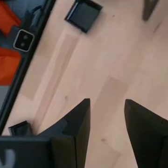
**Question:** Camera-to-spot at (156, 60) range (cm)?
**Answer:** 27.5 centimetres.

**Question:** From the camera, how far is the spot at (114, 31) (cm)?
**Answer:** 30.3 centimetres.

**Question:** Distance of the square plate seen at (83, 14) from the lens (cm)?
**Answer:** 31.8 centimetres.

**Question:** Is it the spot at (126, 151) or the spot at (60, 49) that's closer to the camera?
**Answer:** The spot at (126, 151).

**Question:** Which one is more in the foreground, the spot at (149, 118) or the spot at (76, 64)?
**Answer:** The spot at (149, 118).

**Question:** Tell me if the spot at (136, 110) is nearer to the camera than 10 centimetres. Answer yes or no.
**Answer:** Yes.

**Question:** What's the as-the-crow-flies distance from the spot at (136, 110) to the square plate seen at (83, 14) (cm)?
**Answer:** 28.4 centimetres.

